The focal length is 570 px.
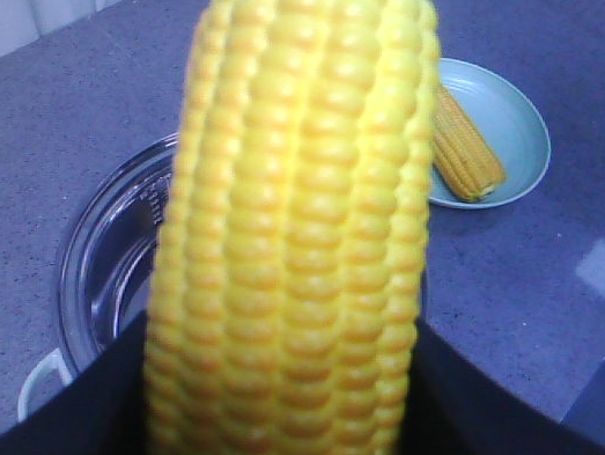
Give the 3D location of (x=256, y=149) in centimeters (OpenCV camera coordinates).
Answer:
(-0.7, -1.2, 8.5)

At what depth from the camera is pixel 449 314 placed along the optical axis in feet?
1.691

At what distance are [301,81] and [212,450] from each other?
0.058m

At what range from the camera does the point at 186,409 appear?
0.295 feet

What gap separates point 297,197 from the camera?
0.278 feet

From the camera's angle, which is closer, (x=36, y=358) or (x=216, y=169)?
(x=216, y=169)

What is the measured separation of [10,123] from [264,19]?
556 millimetres

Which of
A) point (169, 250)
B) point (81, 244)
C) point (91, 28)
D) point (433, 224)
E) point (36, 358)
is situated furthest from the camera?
point (91, 28)

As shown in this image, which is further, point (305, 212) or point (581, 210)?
point (581, 210)

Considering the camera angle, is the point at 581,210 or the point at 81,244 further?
the point at 581,210

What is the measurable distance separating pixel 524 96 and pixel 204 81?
60.4 centimetres

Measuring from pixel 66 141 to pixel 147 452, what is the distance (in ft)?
1.700

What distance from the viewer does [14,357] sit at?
0.448 meters

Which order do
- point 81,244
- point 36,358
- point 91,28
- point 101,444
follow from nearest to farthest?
1. point 101,444
2. point 81,244
3. point 36,358
4. point 91,28

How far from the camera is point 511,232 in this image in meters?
0.568

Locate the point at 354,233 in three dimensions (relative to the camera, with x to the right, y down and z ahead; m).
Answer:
(0.008, 0.001, 0.088)

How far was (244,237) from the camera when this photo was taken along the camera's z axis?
3.36 inches

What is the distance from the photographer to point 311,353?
0.088m

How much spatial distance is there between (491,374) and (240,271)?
0.456 metres

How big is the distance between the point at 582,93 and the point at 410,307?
0.680 meters

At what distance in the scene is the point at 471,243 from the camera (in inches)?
21.84

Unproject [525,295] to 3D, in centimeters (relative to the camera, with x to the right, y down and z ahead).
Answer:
(20.1, 6.1, 53.5)

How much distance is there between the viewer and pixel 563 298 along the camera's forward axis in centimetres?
54.0
